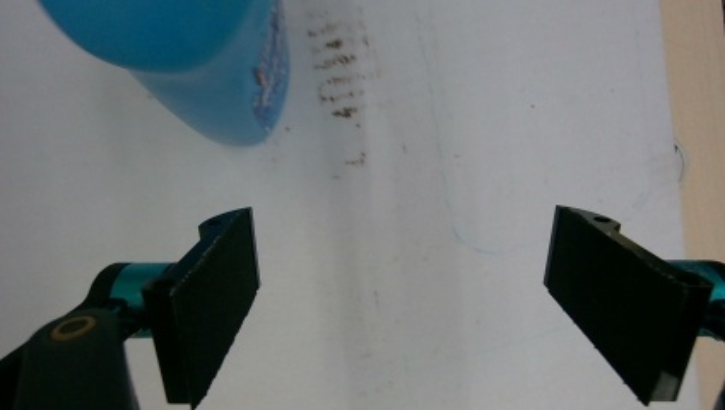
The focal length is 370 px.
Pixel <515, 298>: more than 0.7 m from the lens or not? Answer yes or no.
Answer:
No.
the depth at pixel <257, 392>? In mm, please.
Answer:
250
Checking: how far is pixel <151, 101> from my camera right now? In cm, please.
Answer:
22.8
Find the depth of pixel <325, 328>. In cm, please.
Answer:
25.7
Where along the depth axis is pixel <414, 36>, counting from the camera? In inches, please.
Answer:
10.2
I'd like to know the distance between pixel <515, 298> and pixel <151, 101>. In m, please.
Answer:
0.288
